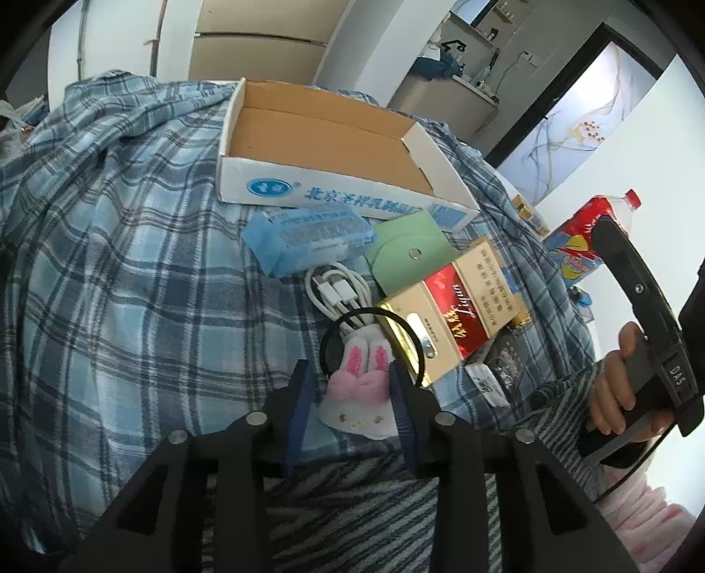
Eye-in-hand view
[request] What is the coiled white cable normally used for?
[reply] It is normally used for charging or connecting electronic devices.
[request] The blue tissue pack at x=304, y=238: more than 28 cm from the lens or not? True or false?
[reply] False.
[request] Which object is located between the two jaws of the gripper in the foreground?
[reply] A white item with pink rabbit-like ears is located between the jaws.
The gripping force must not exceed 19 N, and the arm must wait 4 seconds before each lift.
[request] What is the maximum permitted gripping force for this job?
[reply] The maximum permitted gripping force is 19 N.
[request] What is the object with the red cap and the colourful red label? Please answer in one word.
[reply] Bottle
